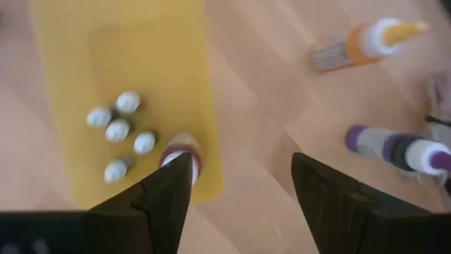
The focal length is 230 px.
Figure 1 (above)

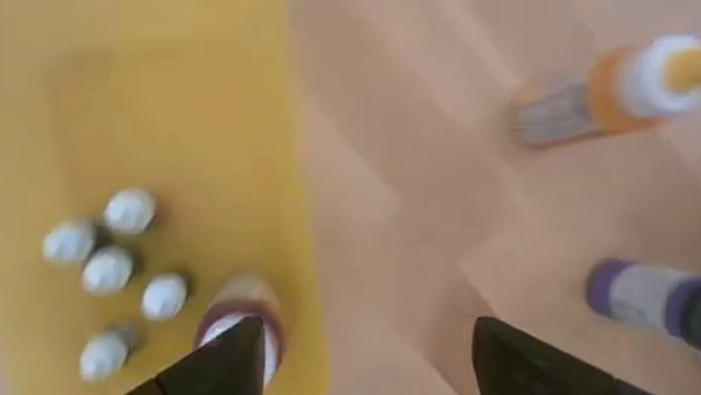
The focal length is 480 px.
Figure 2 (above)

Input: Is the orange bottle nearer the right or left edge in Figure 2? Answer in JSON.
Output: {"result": "right"}
